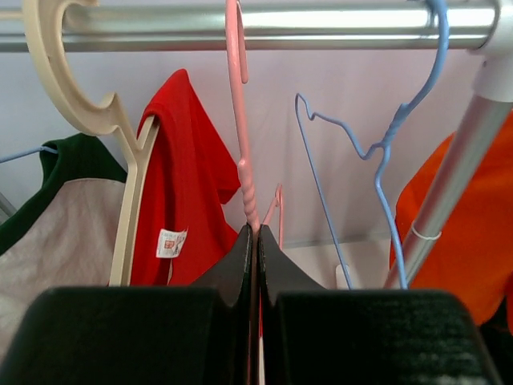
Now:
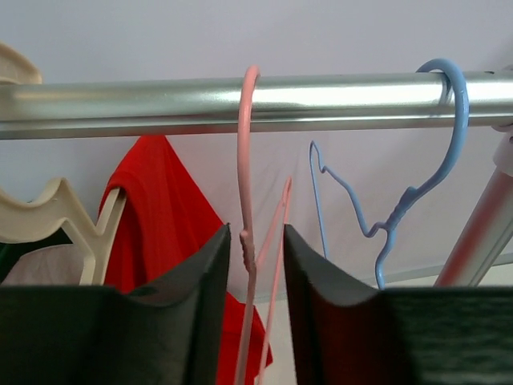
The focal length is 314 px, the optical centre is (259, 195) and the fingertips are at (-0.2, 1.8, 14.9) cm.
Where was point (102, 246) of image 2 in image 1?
[141, 160]
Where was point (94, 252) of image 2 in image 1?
[136, 161]
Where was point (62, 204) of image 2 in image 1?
[114, 115]
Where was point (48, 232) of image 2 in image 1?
[107, 131]
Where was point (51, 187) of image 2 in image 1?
[108, 98]
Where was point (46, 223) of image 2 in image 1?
[106, 125]
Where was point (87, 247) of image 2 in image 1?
[131, 154]
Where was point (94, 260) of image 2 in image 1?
[136, 167]
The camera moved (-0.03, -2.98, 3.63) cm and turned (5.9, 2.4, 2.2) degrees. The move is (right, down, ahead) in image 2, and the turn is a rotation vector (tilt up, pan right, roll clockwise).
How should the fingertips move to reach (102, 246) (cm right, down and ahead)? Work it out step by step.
Same point in image 1: (141, 160)
Lens distortion: small
With the camera's turn undone = (141, 160) rotated by (-5.9, -2.4, -2.2) degrees = (126, 197)
Disparity in y = 197 - 246 = -49 px
Pixels from centre = 197 - 195 = 2 px
Depth = (focal length * move down - pixels from centre * move ahead) / disparity = (314 * (-2.98) - 2 * 3.63) / (-49) = (-935.72 - 7.26) / (-49) = -942.98 / (-49) = 19.2 cm
Right of the camera = (x - centre x) * depth / focal length = (102 - 259) * 19.2 / 314 = -9.6 cm
Down from the camera = (y - centre y) * depth / focal length = (246 - 195) * 19.2 / 314 = 3.1 cm
From the fingertips = (right, down, depth) - fingertips = (-9.6, 3.1, 19.2) - (-0.2, 1.8, 14.9) = (-9.4, 1.3, 4.3) cm
If I closed now, would that point be between the fingertips? no
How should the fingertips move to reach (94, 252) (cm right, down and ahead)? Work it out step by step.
Same point in image 1: (136, 161)
Lens distortion: small
With the camera's turn undone = (136, 161) rotated by (-5.9, -2.4, -2.2) degrees = (121, 198)
Disparity in y = 198 - 252 = -54 px
Pixels from centre = 198 - 195 = 3 px
Depth = (focal length * move down - pixels from centre * move ahead) / disparity = (314 * (-2.98) - 3 * 3.63) / (-54) = (-935.72 - 10.89) / (-54) = -946.61 / (-54) = 17.5 cm
Right of the camera = (x - centre x) * depth / focal length = (94 - 259) * 17.5 / 314 = -9.2 cm
Down from the camera = (y - centre y) * depth / focal length = (252 - 195) * 17.5 / 314 = 3.2 cm
From the fingertips = (right, down, depth) - fingertips = (-9.2, 3.2, 17.5) - (-0.2, 1.8, 14.9) = (-9.0, 1.4, 2.6) cm
If I closed now, would that point be between the fingertips? no
